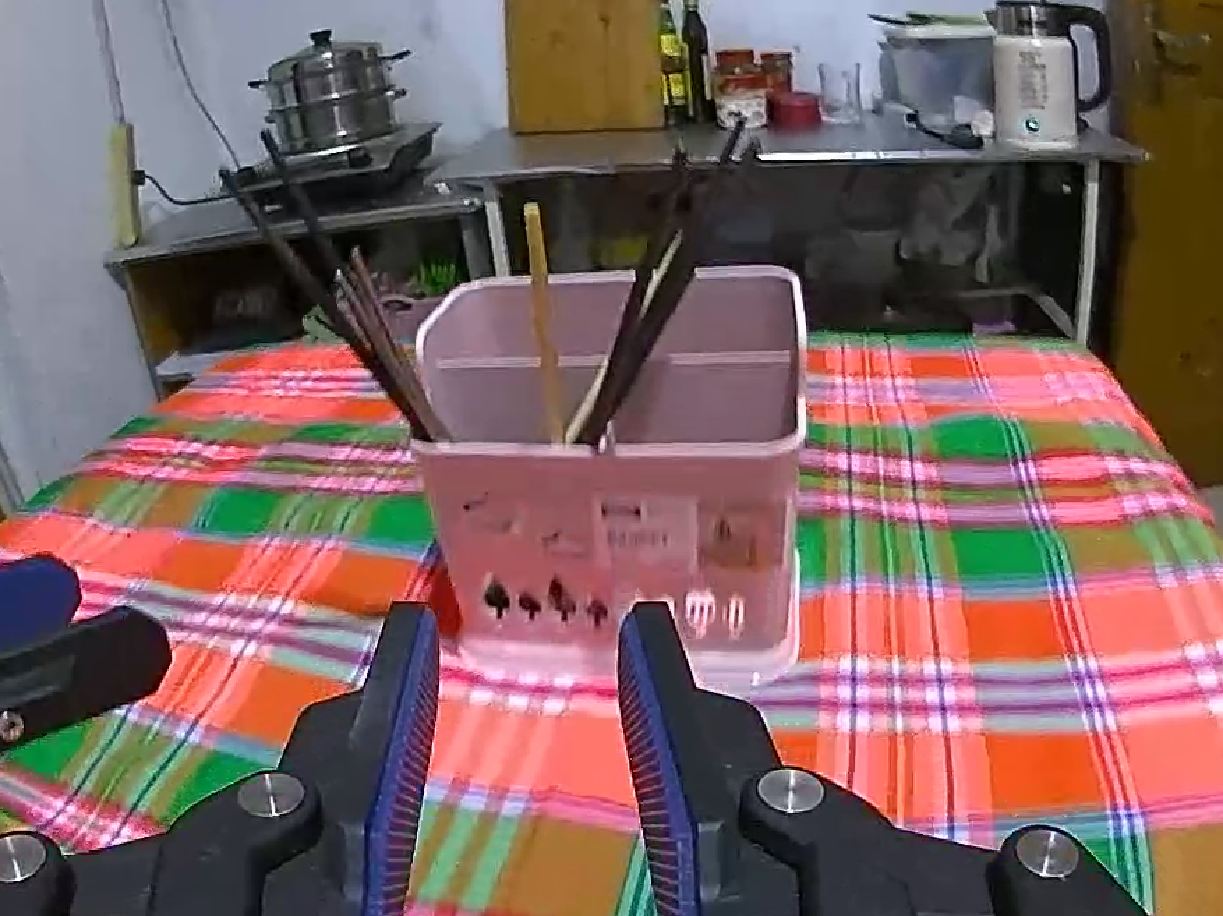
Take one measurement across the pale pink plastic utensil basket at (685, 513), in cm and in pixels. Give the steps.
True span ≈ 13.7 cm
Edge pixels: (421, 475), (796, 475)
Apparent span = 796 - 421 = 375 px
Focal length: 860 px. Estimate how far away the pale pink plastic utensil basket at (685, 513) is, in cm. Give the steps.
Depth = focal length × true span / apparent span = 860 × 13.7 / 375 = 31.4 cm
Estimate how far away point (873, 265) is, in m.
1.54
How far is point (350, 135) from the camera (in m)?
1.47
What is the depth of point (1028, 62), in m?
1.07
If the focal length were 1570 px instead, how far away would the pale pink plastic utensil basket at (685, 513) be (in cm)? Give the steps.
Depth = focal length × true span / apparent span = 1570 × 13.7 / 375 = 57.4 cm
